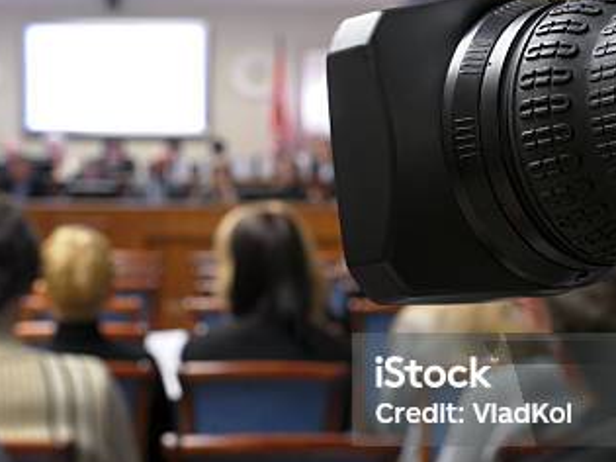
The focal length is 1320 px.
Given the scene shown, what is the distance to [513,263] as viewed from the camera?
57cm

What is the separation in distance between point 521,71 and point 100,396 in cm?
160

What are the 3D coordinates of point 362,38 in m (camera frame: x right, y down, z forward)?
(0.02, -0.08, 0.53)

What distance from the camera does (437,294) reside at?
0.55 meters

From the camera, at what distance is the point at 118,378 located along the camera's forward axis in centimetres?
250

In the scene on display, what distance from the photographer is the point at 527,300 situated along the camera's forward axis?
664 millimetres

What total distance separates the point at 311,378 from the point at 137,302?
74.4 inches

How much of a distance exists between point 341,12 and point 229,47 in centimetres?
1244

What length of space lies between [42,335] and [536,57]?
7.80 feet

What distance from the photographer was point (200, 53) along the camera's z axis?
1184cm

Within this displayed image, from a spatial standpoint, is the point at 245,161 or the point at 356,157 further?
the point at 245,161

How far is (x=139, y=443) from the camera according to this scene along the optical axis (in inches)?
103

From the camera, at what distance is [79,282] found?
2735mm

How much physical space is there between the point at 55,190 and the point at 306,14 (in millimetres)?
2644

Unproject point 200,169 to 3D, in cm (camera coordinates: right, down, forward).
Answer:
(-75, -43, 922)

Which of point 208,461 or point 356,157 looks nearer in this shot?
point 356,157

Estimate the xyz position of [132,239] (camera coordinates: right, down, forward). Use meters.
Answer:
(-0.97, 0.05, 7.23)

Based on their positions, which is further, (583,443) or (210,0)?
(210,0)

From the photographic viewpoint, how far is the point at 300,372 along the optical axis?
2.27 meters

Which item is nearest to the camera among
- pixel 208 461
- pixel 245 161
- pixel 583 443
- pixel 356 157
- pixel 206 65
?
pixel 356 157

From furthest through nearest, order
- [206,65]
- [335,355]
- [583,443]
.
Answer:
[206,65] > [335,355] > [583,443]

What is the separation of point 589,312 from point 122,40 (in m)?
6.55

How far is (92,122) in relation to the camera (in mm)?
6993
